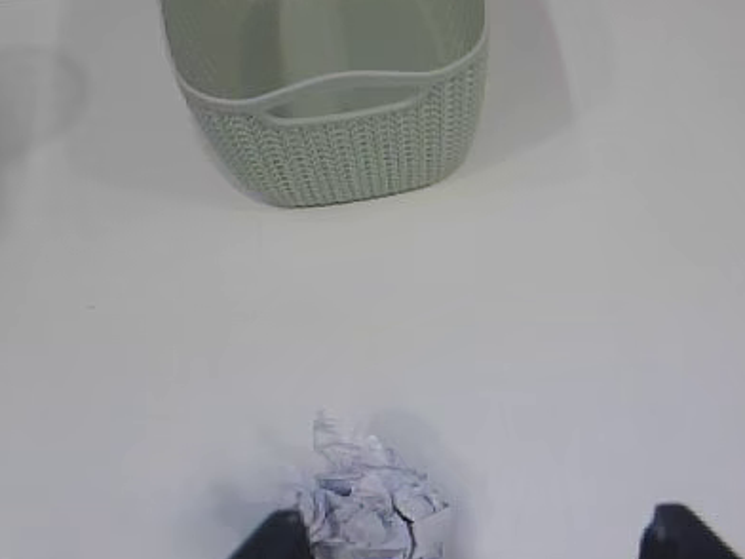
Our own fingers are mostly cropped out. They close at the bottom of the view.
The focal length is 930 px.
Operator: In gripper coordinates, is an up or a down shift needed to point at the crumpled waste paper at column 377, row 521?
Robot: Down
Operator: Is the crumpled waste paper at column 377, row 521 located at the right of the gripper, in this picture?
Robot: No
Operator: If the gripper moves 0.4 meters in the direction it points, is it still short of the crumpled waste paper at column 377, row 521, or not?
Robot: No
